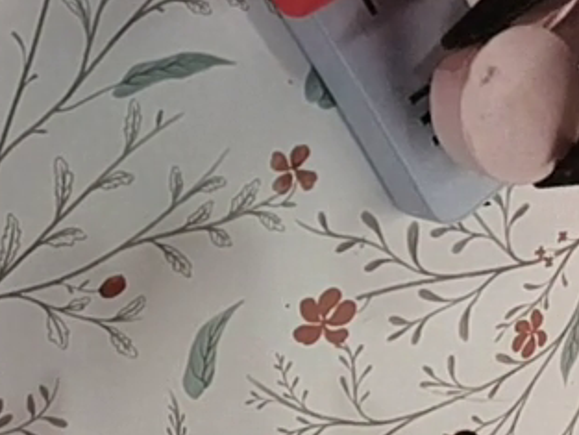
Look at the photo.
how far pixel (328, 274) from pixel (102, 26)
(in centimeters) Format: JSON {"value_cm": 9.9}
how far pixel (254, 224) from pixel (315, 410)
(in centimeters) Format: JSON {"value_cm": 6.2}
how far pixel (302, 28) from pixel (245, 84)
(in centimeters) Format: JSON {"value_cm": 2.4}
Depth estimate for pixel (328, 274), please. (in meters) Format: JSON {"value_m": 0.191}
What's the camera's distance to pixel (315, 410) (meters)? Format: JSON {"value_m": 0.193}
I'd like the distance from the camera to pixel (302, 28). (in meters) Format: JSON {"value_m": 0.171}
